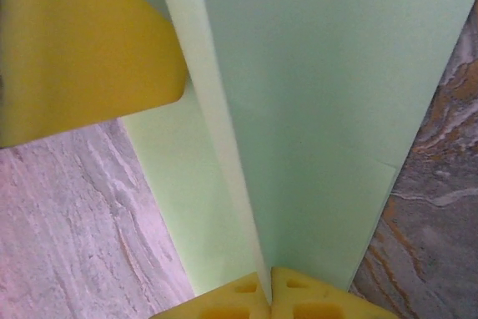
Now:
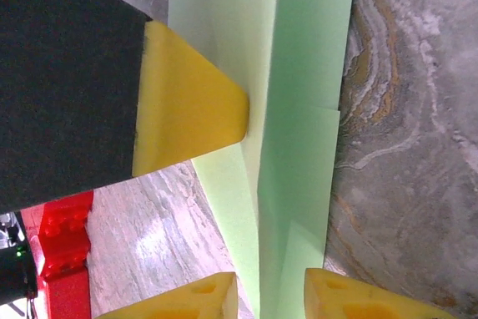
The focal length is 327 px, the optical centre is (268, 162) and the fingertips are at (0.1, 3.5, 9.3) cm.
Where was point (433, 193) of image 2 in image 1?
out of view
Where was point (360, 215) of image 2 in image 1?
[430, 260]
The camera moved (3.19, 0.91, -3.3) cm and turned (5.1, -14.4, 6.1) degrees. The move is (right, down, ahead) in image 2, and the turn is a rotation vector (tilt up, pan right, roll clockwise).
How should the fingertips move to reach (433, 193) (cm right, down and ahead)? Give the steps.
Match in image 1: out of view, so can't triangulate
Estimated depth: about 8.2 cm
Right of the camera = (x - centre x) * depth / focal length = (433 - 268) * 8.2 / 327 = 4.1 cm
Down from the camera = (y - centre y) * depth / focal length = (193 - 162) * 8.2 / 327 = 0.8 cm
Offset = (right, down, depth) - fingertips = (4.1, 0.8, 8.2) - (0.1, 3.5, 9.3) = (4.0, -2.7, -1.1) cm
Would the fingertips close on that exact spot? no
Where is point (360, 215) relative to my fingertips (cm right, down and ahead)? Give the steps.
Match in image 1: (430, 260)
Lens distortion: small
Corrected for the turn = (430, 260) rotated by (-5.1, 14.4, -6.1) degrees = (572, 288)
Disparity in x = 572 - 360 = 212 px
Pixels from centre = 572 - 268 = 304 px
Depth = (focal length * move right - pixels from centre * move ahead) / disparity = (327 * 3.19 - 304 * (-3.3)) / 212 = (1043.13 - (-1003.2)) / 212 = 2046.33 / 212 = 9.7 cm
Right of the camera = (x - centre x) * depth / focal length = (360 - 268) * 9.7 / 327 = 2.7 cm
Down from the camera = (y - centre y) * depth / focal length = (215 - 162) * 9.7 / 327 = 1.6 cm
Offset = (right, down, depth) - fingertips = (2.7, 1.6, 9.7) - (0.1, 3.5, 9.3) = (2.6, -1.9, 0.4) cm
Would the fingertips close on that exact spot? maybe
